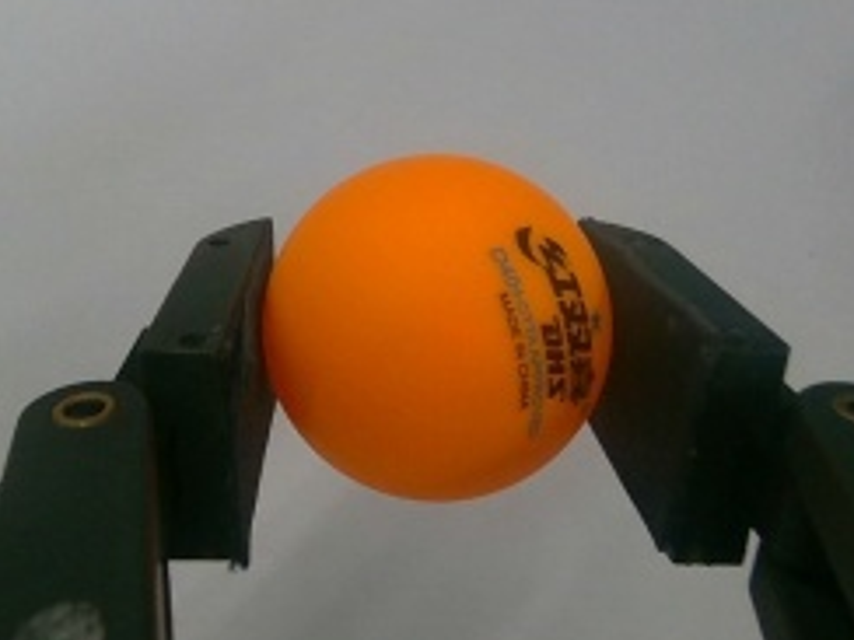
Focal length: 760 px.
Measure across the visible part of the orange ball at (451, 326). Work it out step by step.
True span ≈ 4.1 cm
Opposite edges: (264, 326), (610, 326)
Apparent span = 610 − 264 = 346 px
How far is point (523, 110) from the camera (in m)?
0.220
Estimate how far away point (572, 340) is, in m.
0.085
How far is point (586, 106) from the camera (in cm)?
22.3
